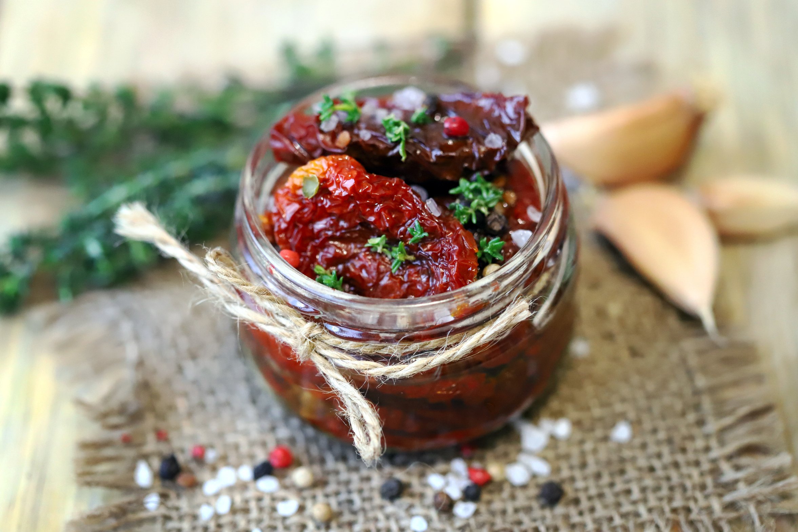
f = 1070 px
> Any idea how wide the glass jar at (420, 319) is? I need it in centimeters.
It measures about 6.5 cm.
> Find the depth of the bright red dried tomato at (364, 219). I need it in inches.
The depth is 7.9 in.
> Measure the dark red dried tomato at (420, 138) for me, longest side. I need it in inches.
around 2.0 in
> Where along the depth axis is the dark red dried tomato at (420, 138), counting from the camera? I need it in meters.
Its depth is about 0.206 m.
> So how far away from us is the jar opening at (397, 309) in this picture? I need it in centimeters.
I'd say 19.2 cm.
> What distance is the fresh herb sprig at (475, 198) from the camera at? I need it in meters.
0.204 m.
